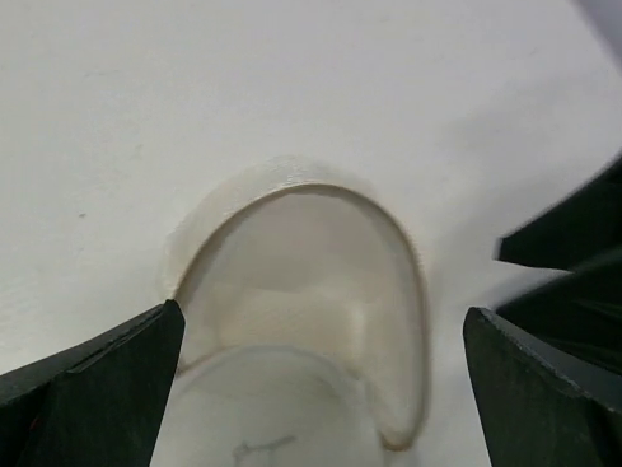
**Distance from camera: which is greater, point (450,131) or point (534,306)?**
point (450,131)

**How much farther from the viewer is point (433,84) than point (609,383), in millimeters?**
401 mm

**Tell me how far into the scene point (564,66) sits, measured from the camera. Answer in millimeters.**
566 mm

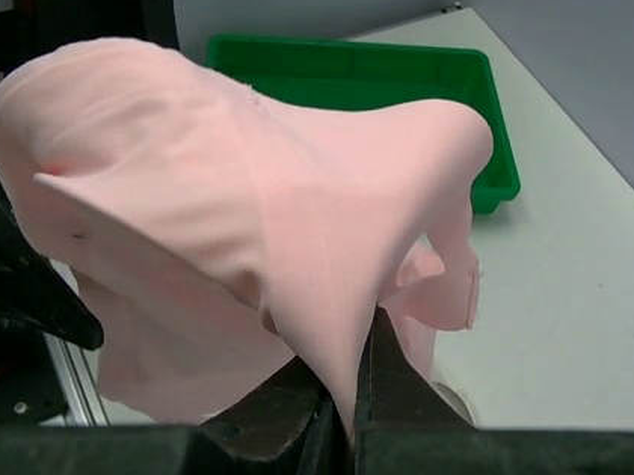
**Distance from camera: which is greater, point (314,356) or point (628,98)?**
point (628,98)

**How much farther from the viewer is point (56,302) than point (225,208), in millimeters?**
110 mm

**Tell me how far into the scene point (139,92) sits, measured from the camera. Answer in millimeters.**
121 mm

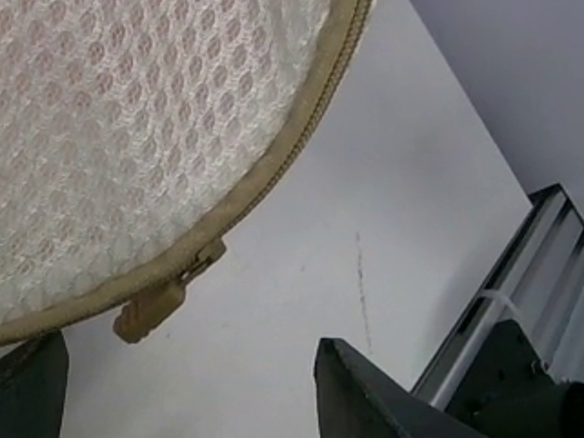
**Distance from camera: which is greater, point (513,195) or point (150,251)?**
point (513,195)

**How much farther from the viewer is point (579,20) than point (99,375), in millimeters?**
290 mm

**Tell me how far into the scene point (277,204) sits, measured from the camera. Answer in millimeters.**
371 mm

